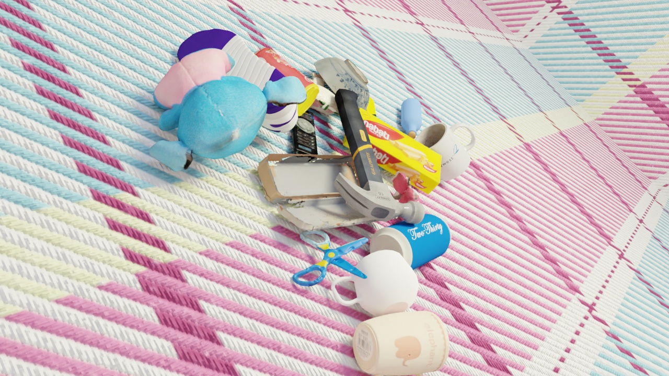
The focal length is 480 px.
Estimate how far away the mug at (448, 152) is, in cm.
102.9
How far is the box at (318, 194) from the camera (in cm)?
76.4
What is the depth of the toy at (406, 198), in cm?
88.4
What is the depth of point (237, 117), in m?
0.606
